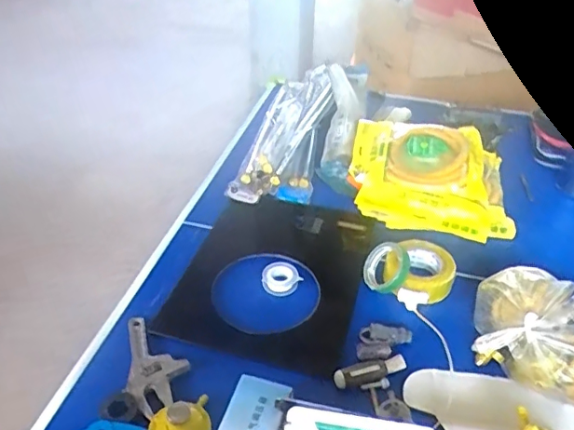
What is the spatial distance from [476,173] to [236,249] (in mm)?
552

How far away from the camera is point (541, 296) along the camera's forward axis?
87.6cm

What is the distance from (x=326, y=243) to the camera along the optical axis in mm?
1289

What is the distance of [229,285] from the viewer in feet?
3.377

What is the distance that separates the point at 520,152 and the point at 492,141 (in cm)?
7.5

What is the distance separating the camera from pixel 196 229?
1159 mm

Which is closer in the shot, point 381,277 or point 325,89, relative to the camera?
point 381,277

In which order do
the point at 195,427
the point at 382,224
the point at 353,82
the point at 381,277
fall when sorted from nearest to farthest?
1. the point at 195,427
2. the point at 381,277
3. the point at 382,224
4. the point at 353,82

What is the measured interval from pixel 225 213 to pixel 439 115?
2.255 ft

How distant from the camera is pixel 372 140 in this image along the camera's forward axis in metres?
1.264

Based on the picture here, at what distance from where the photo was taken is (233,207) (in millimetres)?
1232

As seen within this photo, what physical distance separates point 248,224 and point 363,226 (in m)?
0.264

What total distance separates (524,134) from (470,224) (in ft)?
1.699

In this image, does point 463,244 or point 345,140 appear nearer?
point 463,244

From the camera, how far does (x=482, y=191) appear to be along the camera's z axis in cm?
109.6

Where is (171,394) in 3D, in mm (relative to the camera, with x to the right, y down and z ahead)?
(-178, 277, 834)

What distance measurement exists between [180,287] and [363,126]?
0.606 meters

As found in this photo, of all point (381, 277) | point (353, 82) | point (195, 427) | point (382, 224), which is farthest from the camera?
point (353, 82)

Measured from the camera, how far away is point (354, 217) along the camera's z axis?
1.211m

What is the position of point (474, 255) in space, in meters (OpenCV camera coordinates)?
(0.391, 0.084, 1.123)

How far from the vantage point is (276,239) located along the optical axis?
49.79 inches

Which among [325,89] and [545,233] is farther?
[325,89]

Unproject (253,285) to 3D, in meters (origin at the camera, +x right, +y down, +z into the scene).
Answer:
(-0.063, 0.134, 1.030)
